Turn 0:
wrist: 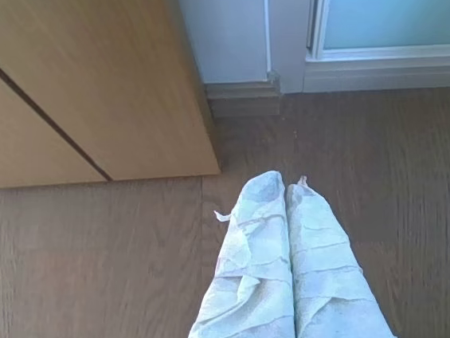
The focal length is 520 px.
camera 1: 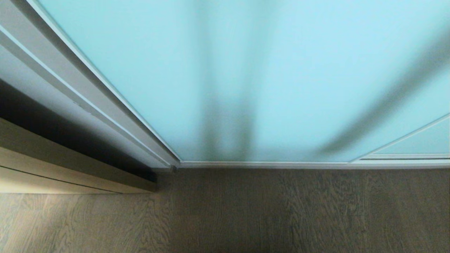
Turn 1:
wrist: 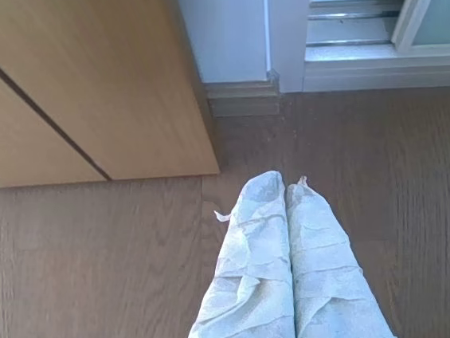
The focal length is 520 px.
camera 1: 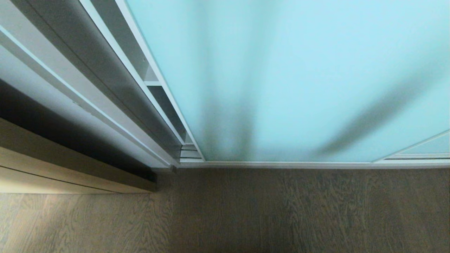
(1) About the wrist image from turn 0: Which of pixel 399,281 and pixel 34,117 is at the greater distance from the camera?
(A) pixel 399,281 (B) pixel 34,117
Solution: (A)
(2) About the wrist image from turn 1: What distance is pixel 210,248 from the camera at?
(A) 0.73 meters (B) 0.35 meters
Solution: (A)
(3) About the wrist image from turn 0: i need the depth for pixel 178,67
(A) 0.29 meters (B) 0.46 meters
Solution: (B)
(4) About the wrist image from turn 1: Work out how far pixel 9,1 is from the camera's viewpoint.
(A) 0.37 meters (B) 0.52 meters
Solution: (A)
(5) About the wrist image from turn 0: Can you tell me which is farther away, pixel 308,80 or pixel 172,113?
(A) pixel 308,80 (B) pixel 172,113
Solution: (A)
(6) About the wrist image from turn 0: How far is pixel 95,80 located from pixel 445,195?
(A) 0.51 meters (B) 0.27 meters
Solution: (A)
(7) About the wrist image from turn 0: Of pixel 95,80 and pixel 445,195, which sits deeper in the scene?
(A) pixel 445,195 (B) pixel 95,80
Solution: (A)
